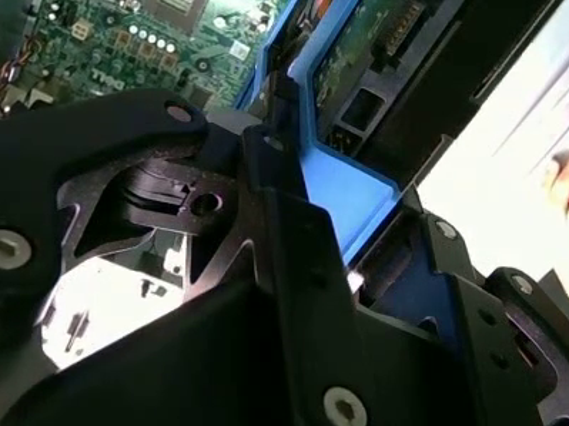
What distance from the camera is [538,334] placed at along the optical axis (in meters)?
0.111

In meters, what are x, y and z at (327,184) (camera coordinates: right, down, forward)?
(0.010, -0.007, 0.131)

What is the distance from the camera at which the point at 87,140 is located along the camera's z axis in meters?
0.091

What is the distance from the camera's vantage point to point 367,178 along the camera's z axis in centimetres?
13.0

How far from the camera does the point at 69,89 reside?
438 millimetres

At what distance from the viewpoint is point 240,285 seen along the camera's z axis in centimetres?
8.6

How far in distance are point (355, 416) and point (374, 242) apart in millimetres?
73

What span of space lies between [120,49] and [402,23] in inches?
13.41

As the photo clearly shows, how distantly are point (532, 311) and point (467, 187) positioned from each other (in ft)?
1.342

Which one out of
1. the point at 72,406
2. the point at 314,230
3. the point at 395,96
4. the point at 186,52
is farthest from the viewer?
the point at 186,52

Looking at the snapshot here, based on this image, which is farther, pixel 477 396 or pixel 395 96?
pixel 395 96

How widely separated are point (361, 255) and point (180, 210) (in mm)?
48

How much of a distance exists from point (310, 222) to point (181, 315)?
28 millimetres

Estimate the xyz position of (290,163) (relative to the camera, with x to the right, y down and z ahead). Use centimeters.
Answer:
(0.1, -1.0, 11.5)

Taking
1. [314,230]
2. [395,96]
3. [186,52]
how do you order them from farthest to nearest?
[186,52], [395,96], [314,230]

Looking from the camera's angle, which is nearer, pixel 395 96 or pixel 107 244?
pixel 107 244

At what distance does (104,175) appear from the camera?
0.304ft

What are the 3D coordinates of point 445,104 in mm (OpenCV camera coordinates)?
(38, -25, 130)

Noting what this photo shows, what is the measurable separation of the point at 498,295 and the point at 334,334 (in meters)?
0.058

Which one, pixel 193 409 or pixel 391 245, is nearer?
pixel 193 409

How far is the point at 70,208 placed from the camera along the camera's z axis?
90mm

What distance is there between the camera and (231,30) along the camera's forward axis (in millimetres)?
410

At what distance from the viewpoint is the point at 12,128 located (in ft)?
0.279
